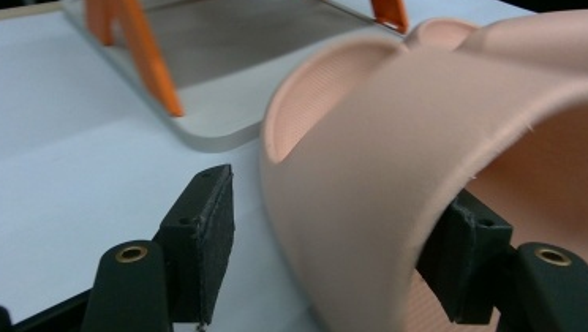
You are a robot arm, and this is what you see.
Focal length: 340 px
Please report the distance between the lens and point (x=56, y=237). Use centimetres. Approx. 15.2 centimetres
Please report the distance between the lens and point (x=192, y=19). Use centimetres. Approx. 31.3 centimetres
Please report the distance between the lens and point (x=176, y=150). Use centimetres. Approx. 19.9 centimetres
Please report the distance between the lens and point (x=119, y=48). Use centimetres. Approx. 25.5 centimetres
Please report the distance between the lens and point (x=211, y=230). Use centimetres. Approx. 7.5 centimetres
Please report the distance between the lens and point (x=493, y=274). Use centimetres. Approx. 7.1 centimetres
